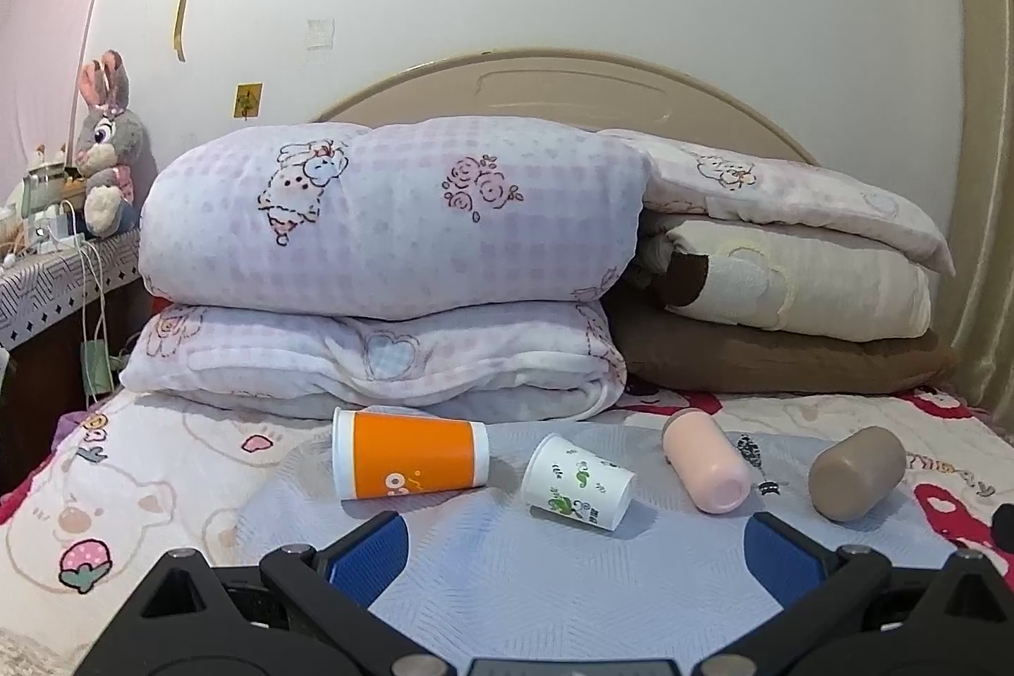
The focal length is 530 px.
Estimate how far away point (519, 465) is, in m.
0.512
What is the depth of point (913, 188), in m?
1.135
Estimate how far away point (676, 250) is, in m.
0.681
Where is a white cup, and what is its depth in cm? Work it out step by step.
Position in the image: (570, 481)
Endpoints: (529, 462), (625, 511)
Span in pixels = √((625 − 529)² + (511 − 462)²) = 108 px
Actual span ≈ 8.8 cm
Distance = focal length × actual span ÷ span in pixels = 530 × 8.8 ÷ 108 = 43.2 cm
